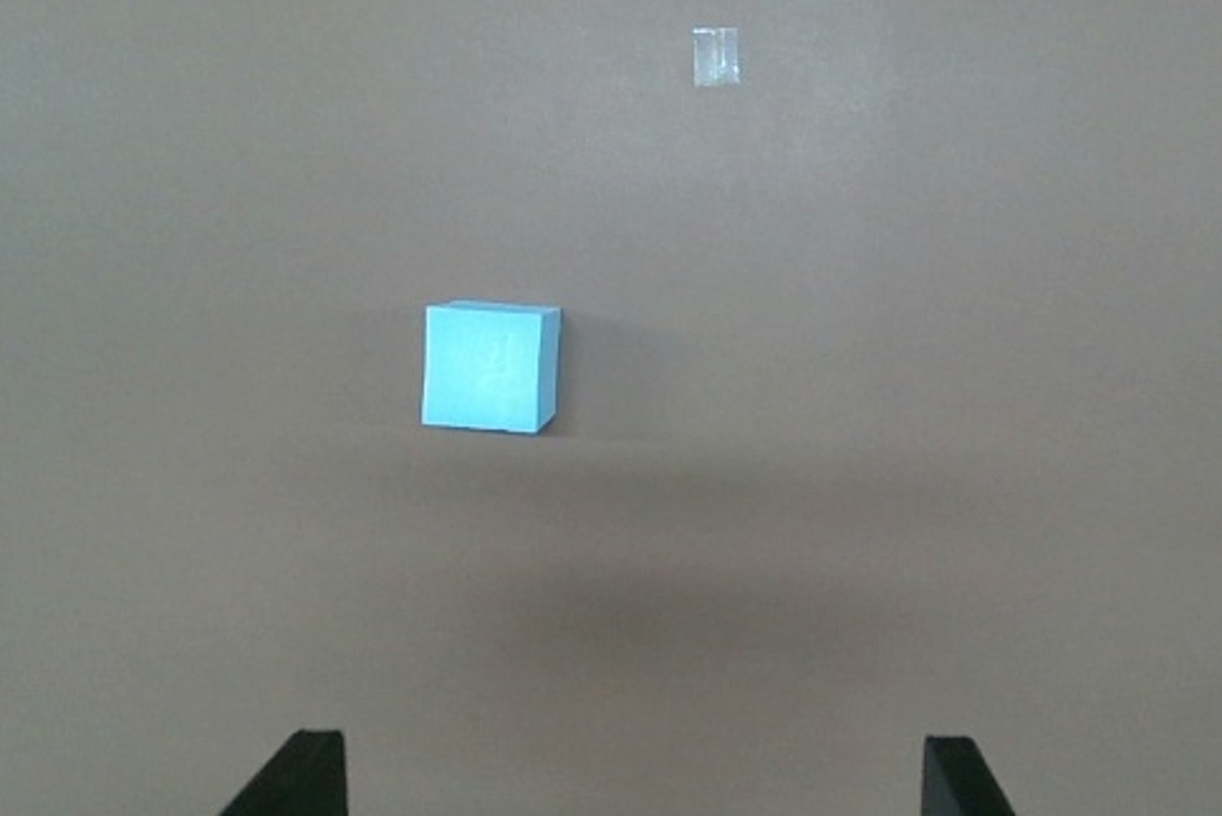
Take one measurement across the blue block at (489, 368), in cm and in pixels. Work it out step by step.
Actual span ≈ 6.4 cm
Edges: (486, 430), (494, 304)
Apparent span = √((494 - 486)² + (430 - 304)²) = 126 px
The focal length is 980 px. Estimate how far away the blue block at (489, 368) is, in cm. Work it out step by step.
Depth = focal length × actual span / apparent span = 980 × 6.4 / 126 = 49.8 cm
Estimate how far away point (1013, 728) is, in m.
0.57
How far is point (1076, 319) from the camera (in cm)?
53.7
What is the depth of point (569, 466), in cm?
55.4
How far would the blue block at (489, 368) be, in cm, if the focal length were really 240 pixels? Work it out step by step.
Depth = focal length × actual span / apparent span = 240 × 6.4 / 126 = 12.2 cm
